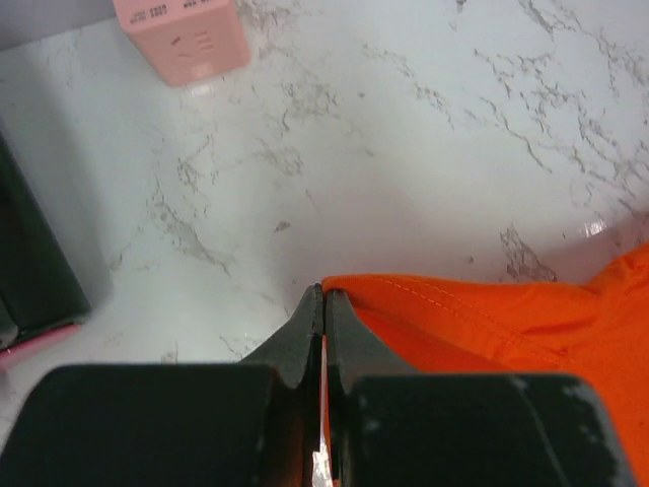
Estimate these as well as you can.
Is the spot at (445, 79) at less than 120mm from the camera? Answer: no
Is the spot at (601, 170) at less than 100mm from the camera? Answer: no
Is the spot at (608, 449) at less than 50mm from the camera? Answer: yes
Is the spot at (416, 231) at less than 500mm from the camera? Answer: yes
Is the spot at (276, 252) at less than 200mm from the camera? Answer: no
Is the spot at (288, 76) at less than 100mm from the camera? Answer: no
